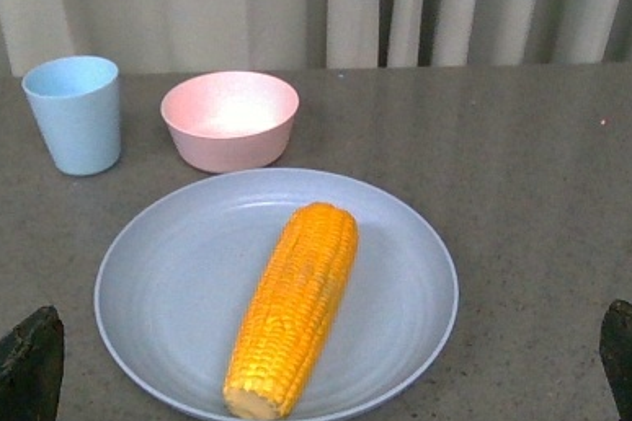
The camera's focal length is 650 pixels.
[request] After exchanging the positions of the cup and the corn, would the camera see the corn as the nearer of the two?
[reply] No
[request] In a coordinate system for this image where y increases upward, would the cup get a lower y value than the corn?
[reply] No
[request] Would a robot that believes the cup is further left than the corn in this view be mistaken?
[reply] No
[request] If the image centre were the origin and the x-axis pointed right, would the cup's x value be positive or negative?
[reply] Negative
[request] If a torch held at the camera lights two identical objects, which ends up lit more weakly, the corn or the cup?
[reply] The cup
